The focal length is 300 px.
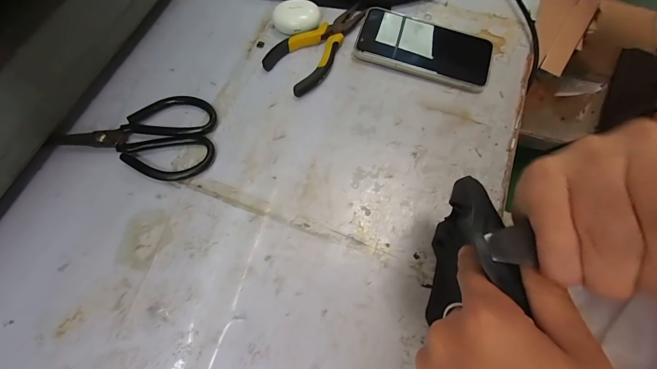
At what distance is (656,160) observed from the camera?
13.8cm

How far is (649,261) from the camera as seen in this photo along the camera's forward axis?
0.13 meters

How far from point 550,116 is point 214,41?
46.29 inches

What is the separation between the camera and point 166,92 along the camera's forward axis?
13.80 inches

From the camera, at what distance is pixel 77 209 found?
0.30 meters

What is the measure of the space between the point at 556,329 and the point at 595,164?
8.3 centimetres

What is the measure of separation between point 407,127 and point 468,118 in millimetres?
73

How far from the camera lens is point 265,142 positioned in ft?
1.10

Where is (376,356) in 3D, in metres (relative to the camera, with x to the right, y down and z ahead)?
(0.042, 0.151, 0.270)

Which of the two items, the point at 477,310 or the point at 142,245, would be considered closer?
the point at 477,310

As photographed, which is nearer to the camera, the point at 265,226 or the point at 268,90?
the point at 265,226

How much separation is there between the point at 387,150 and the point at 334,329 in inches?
7.43

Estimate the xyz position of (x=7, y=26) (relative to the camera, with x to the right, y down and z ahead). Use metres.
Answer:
(-0.316, -0.156, 0.289)

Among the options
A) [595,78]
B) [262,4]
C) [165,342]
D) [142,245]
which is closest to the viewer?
[165,342]

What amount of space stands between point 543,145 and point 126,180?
1268mm

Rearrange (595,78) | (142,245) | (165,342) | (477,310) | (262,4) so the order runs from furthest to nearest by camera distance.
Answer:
(595,78) > (262,4) > (142,245) > (165,342) > (477,310)

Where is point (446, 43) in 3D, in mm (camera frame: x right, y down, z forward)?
(144, -173, 370)

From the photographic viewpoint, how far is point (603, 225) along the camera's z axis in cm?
13.9

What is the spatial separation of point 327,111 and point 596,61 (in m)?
1.27

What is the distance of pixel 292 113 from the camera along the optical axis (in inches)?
13.66

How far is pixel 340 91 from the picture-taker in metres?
0.36

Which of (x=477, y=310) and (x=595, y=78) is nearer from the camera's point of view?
(x=477, y=310)

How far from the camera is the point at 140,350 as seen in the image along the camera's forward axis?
26.3 cm
